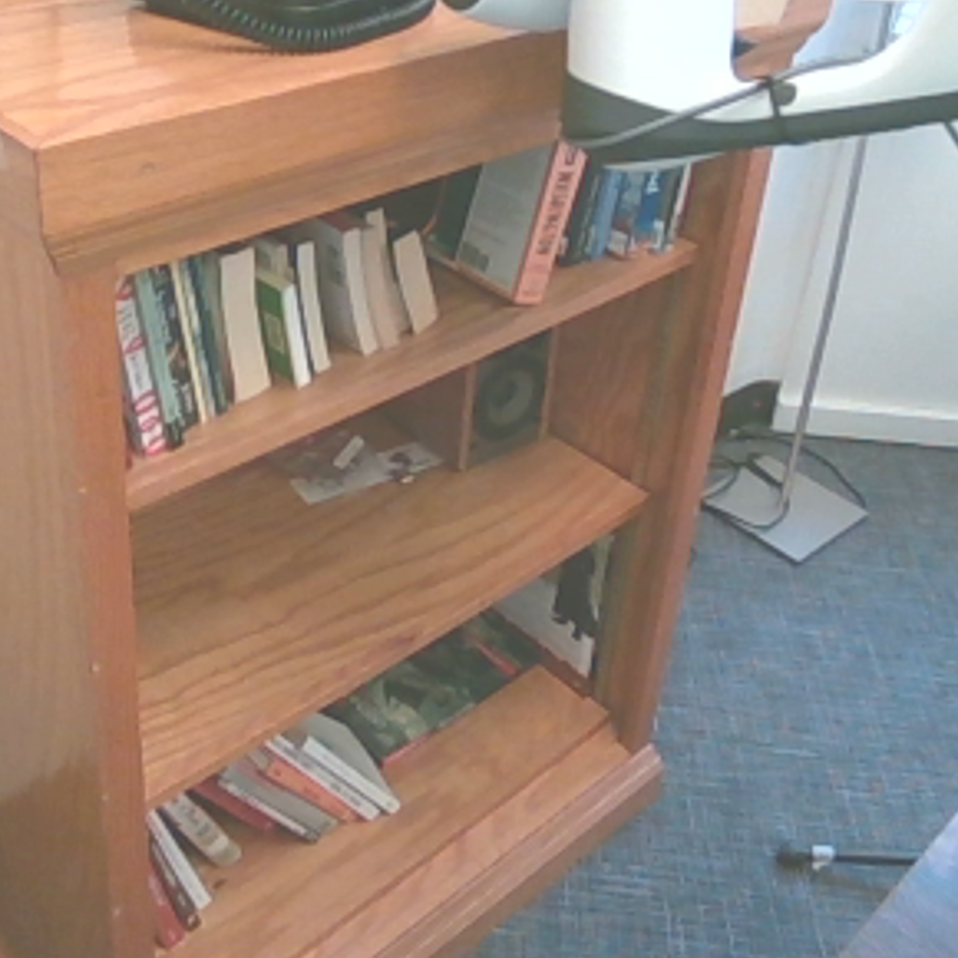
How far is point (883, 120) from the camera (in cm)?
70.1
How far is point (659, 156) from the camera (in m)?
0.770
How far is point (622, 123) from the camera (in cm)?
76.1
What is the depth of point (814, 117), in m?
0.718
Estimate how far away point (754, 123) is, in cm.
73.7
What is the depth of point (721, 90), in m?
0.750
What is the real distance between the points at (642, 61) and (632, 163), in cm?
6.4
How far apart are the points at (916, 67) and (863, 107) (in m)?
0.033
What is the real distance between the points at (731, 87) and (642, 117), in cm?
5.2
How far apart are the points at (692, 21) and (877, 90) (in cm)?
10.9
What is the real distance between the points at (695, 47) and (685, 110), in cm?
3.6
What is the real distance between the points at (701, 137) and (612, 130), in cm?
5.0
